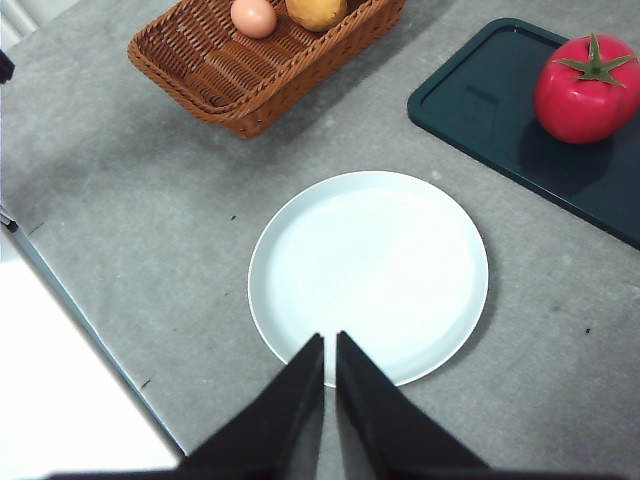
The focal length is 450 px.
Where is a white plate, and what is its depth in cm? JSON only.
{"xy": [372, 255], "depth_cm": 37.0}
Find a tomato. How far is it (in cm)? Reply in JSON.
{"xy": [587, 87], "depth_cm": 33.6}
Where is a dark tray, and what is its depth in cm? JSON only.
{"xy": [476, 102], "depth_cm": 42.7}
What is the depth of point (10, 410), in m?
0.367
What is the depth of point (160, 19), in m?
0.483
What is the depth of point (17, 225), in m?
0.478
